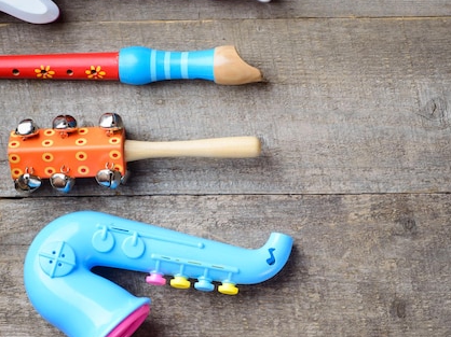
- What would you say the width of the jingle stick near (100, 152) is? Report lengths in cm. A rough figure will do. Spell it out.
- Five centimetres
- What size is the jingle stick near (100, 152) along its longest edge? Report lengths in cm. A rough figure will do. Spell it out.
- Eighteen centimetres
